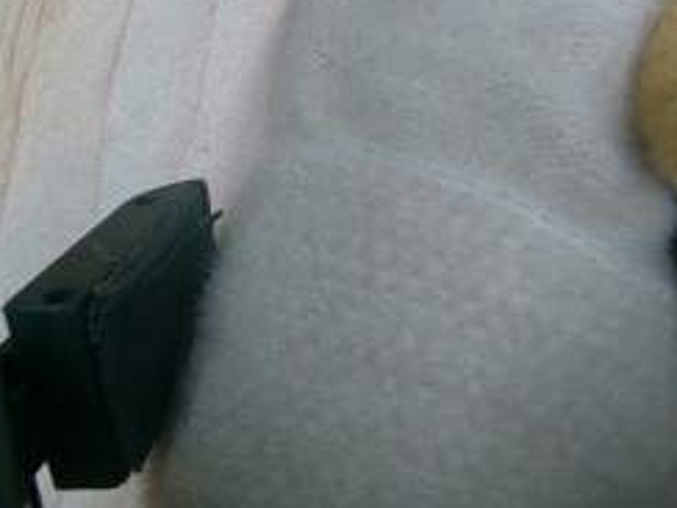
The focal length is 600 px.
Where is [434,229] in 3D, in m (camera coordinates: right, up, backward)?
(0.014, 0.004, -0.083)

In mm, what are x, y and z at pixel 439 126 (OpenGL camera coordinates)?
(15, 19, -87)

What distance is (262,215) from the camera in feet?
0.314

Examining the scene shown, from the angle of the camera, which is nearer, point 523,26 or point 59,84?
point 523,26

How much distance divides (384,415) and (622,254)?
0.041 metres

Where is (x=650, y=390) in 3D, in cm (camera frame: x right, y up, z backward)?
(4.5, -2.0, -8.3)

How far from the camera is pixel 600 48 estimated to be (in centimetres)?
8.1

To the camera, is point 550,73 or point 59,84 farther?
point 59,84

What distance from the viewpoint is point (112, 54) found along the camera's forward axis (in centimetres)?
11.6

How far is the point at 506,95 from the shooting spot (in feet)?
0.276

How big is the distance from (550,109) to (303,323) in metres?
0.046

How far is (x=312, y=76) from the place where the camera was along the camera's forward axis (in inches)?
3.90

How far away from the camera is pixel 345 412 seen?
0.265ft

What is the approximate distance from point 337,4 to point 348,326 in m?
0.055

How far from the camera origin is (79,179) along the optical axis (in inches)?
4.42

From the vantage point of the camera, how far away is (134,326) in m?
0.075

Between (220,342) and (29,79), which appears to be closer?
(220,342)

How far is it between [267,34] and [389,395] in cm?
7.3

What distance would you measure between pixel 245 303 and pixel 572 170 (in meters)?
0.051

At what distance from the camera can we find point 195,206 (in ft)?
0.308

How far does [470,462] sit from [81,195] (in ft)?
0.263
